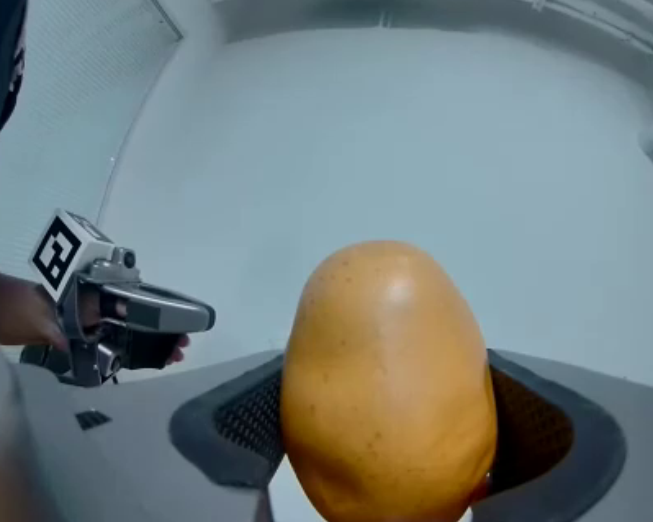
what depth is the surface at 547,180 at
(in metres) It's about 0.809 m away.
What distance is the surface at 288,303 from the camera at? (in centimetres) Close to 102.1 cm.
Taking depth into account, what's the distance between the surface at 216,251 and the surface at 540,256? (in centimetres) Best guess: 144.1 cm.
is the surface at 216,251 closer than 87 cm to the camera No.
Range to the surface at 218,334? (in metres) About 1.070 m from the camera.
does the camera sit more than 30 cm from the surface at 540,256 Yes.
